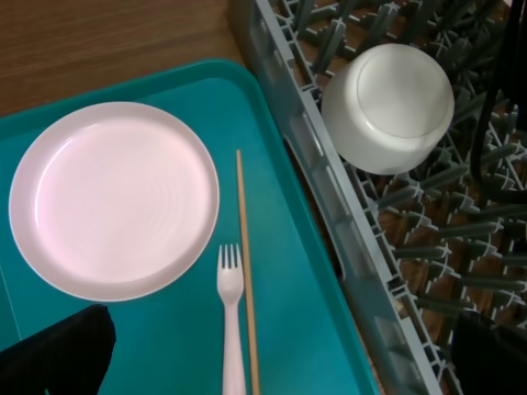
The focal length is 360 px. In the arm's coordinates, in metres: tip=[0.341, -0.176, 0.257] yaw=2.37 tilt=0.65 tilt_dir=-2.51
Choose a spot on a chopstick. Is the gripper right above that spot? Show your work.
Chopstick: pixel (247, 263)
Going straight down, the gripper lands at: (248, 281)
Error right in the picture ≈ -0.001 m
Error up in the picture ≈ 0.017 m
Picture right, in the arm's axes = (cos(yaw), sin(yaw)) = (cos(2.37), sin(2.37)) = (-0.717, 0.697)
Picture up, in the arm's axes = (-sin(yaw), cos(yaw)) = (-0.697, -0.717)
Move = error right · picture right + error up · picture up = -0.001 · (-0.717, 0.697) + 0.017 · (-0.697, -0.717) = (-0.011, -0.013) m
Target = tip + move = (0.341, -0.176) + (-0.011, -0.013) = (0.330, -0.189) m
Length of the move = √((-0.011)² + (-0.013)²) = 0.017 m
Lined up (within 0.02 m)? 0.017 < 0.02, so yes
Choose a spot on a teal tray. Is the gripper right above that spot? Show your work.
Teal tray: pixel (152, 340)
Going straight down, the gripper lands at: (248, 281)
Error right in the picture ≈ -0.086 m
Error up in the picture ≈ -0.055 m
Picture right, in the arm's axes = (cos(yaw), sin(yaw)) = (cos(2.37), sin(2.37)) = (-0.717, 0.697)
Picture up, in the arm's axes = (-sin(yaw), cos(yaw)) = (-0.697, -0.717)
Move = error right · picture right + error up · picture up = -0.086 · (-0.717, 0.697) + (-0.055) · (-0.697, -0.717) = (0.100, -0.021) m
Target = tip + move = (0.341, -0.176) + (0.100, -0.021) = (0.441, -0.197) m
Length of the move = √(0.100² + (-0.021)²) = 0.102 m
Lined up (within 0.02 m)? 0.102 ≥ 0.02, so no
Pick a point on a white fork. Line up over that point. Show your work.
White fork: pixel (231, 318)
Going straight down, the gripper lands at: (248, 281)
Error right in the picture ≈ -0.015 m
Error up in the picture ≈ -0.034 m
Picture right, in the arm's axes = (cos(yaw), sin(yaw)) = (cos(2.37), sin(2.37)) = (-0.717, 0.697)
Picture up, in the arm's axes = (-sin(yaw), cos(yaw)) = (-0.697, -0.717)
Move = error right · picture right + error up · picture up = -0.015 · (-0.717, 0.697) + (-0.034) · (-0.697, -0.717) = (0.034, 0.014) m
Target = tip + move = (0.341, -0.176) + (0.034, 0.014) = (0.375, -0.162) m
Length of the move = √(0.034² + 0.014²) = 0.037 m
Lined up before moving (within 0.02 m)? 0.037 ≥ 0.02, so no
